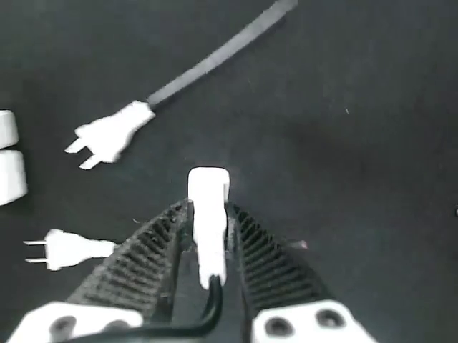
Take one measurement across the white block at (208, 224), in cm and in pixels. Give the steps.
True size ≈ 4.6 cm
Opposite edges: (208, 167), (208, 284)
Size in the image = 284 − 167 = 117 px
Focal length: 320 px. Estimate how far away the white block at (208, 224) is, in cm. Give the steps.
Depth = focal length × true size / size in the image = 320 × 4.6 / 117 = 12.6 cm
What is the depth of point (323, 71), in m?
0.19
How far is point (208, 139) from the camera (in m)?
0.20
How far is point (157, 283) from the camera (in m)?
0.09
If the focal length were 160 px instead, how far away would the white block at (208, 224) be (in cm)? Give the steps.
Depth = focal length × true size / size in the image = 160 × 4.6 / 117 = 6.3 cm
